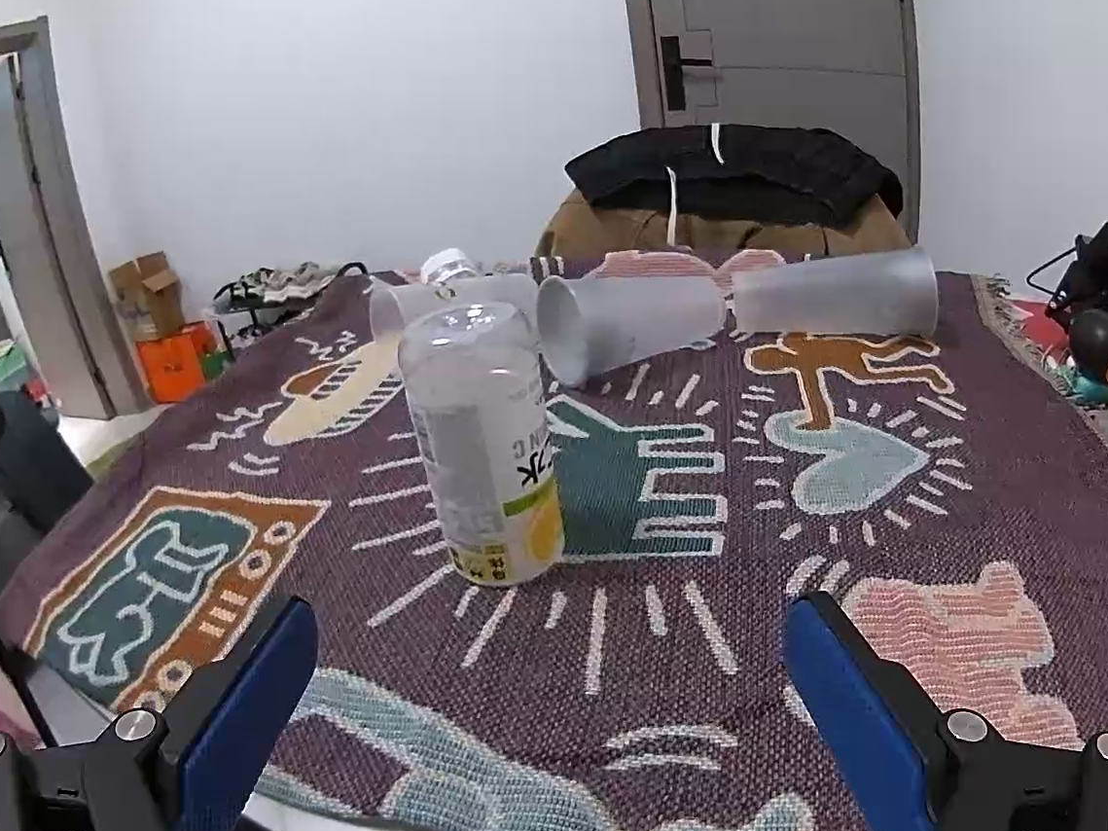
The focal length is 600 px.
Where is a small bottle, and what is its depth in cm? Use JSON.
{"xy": [470, 362], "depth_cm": 24.3}
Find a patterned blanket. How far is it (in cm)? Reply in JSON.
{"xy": [611, 713], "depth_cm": 22.2}
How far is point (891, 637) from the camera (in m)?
0.224
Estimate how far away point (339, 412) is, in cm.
48.2
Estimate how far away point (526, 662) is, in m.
0.250
